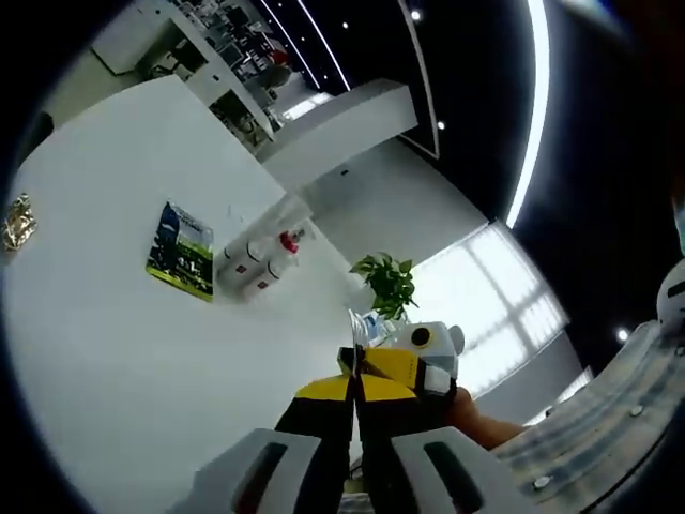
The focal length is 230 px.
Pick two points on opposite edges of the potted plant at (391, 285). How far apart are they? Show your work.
Real size: about 31.6 cm
Opposite edges: (375, 257), (404, 306)
Size in the image = sqrt((404 - 375)^2 + (306 - 257)^2) = 57 px
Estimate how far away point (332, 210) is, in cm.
335.4
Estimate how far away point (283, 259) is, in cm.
35.2
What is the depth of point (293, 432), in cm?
6.2
